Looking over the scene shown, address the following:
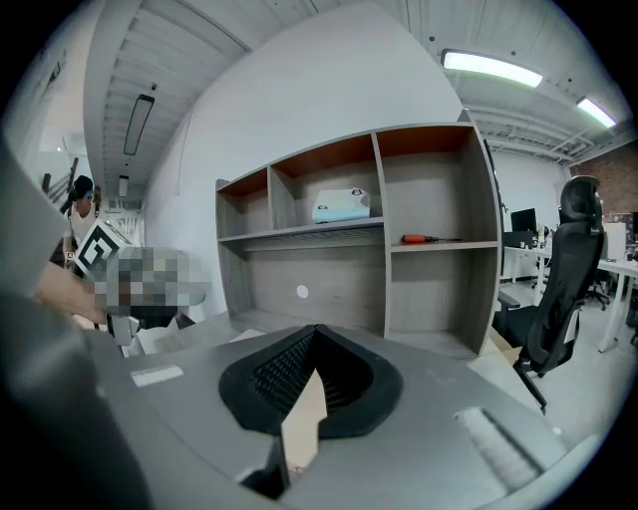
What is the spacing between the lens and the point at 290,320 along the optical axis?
555 millimetres

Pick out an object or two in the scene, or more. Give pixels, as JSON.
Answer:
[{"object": "red screwdriver", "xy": [426, 239]}]

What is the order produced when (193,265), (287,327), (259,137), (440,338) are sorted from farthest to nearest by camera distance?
(193,265), (259,137), (287,327), (440,338)

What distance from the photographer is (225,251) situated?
58.1cm

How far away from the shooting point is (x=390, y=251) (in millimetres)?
297

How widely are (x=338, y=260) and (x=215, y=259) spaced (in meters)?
0.75

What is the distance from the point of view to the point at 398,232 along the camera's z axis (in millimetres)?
400

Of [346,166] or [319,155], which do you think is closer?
[319,155]

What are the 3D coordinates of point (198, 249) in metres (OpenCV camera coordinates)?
(-0.838, -0.028, 0.898)

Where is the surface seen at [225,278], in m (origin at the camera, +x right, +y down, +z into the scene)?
(-0.391, 0.106, 0.576)

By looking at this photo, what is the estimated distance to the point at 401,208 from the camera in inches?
15.32

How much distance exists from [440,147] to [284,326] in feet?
2.46

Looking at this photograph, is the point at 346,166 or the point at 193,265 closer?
the point at 346,166

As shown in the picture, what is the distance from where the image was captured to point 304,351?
0.09 meters

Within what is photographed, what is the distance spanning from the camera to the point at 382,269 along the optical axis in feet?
1.41

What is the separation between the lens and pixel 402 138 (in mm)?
289

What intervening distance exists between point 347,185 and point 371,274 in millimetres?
286

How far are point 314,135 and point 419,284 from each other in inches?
24.08
